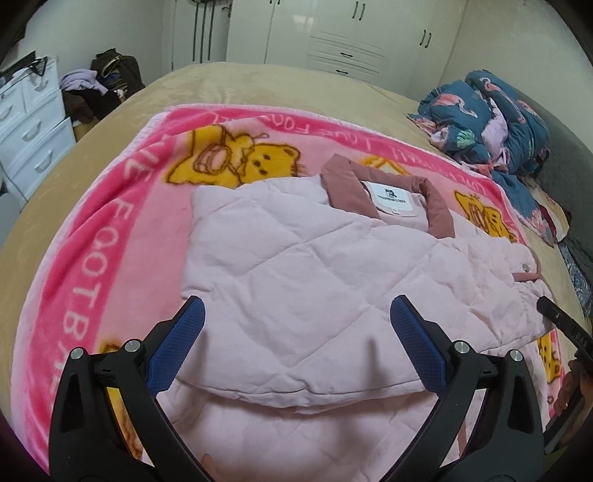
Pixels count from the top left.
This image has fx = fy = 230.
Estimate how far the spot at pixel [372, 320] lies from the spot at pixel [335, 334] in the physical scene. 3.1 cm
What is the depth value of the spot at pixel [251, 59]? 173.2 cm
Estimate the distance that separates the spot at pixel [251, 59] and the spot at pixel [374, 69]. 128.0 cm
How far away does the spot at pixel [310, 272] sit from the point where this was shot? 17.1 cm
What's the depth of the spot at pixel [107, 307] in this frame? 16.9 cm
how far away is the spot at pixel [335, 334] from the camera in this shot 14.4 cm
